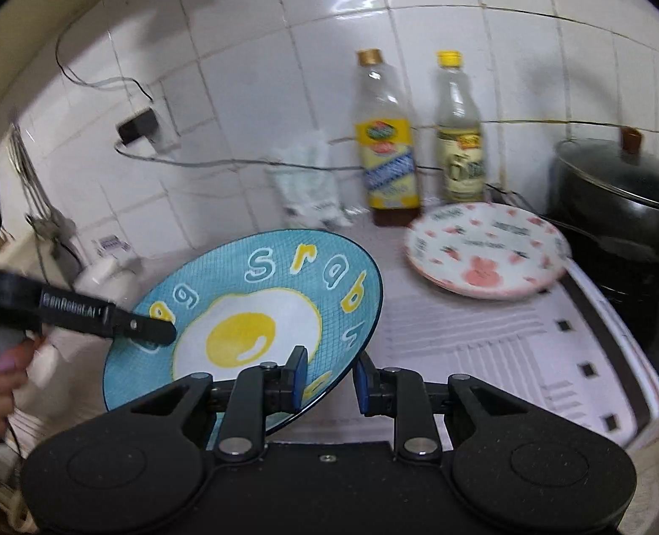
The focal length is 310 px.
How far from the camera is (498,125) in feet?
1.394

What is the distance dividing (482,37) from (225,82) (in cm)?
40.8

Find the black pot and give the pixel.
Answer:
(619,194)

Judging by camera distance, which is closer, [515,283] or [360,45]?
[515,283]

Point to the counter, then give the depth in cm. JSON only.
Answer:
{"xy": [479, 330], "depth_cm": 26.7}

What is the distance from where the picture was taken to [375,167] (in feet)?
1.366

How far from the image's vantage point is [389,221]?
0.455 m

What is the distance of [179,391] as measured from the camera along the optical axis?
7.9 centimetres

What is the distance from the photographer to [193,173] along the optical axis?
0.500 metres

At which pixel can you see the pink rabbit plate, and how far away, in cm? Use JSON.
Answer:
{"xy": [488, 249], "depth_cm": 35.0}

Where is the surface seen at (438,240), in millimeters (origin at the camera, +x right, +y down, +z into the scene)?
(139, -35, 384)

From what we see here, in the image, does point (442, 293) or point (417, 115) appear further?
point (417, 115)

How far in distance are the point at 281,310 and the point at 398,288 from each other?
0.555 feet

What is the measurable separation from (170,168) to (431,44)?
48.0 cm

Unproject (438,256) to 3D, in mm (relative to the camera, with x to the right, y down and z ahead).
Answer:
(129, -14, 360)

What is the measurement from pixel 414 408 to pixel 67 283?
859 mm

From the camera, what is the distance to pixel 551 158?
1.441 feet

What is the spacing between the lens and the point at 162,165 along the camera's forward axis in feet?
1.606

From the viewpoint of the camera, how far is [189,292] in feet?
0.776

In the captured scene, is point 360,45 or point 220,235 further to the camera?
point 220,235
